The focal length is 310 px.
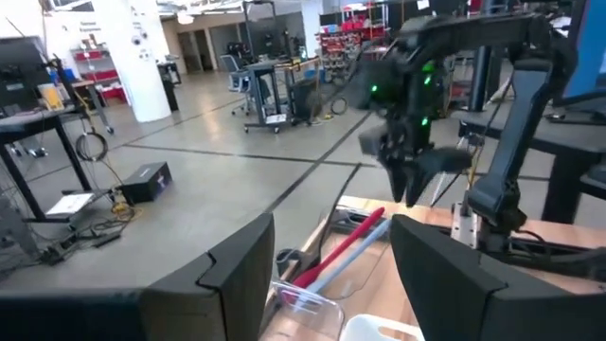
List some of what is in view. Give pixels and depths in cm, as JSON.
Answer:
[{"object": "red spatula", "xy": [352, 235], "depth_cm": 63.9}]

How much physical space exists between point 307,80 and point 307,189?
8.315 feet

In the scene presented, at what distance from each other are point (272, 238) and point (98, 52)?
22.235ft

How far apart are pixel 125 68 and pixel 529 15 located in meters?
6.156

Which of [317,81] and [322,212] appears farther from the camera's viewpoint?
[317,81]

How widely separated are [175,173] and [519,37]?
3.673 m

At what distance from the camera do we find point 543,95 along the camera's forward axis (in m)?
0.509

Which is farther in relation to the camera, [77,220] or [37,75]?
[77,220]

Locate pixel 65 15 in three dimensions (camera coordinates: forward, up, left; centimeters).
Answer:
(496.9, 258.2, 392.9)

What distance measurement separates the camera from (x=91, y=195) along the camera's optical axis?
302.0 centimetres

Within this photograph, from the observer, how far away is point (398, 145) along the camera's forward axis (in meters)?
0.449

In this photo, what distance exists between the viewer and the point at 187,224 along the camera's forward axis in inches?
102.33

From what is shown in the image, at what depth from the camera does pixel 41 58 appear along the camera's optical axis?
2522 mm

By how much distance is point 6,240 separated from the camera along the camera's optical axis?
8.406 ft

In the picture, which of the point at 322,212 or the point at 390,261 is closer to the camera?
the point at 390,261

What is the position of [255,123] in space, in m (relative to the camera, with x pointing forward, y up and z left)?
(4.861, 0.787, 0.799)

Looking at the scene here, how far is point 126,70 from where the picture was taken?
5300mm

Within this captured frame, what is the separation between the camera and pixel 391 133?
1.449 ft
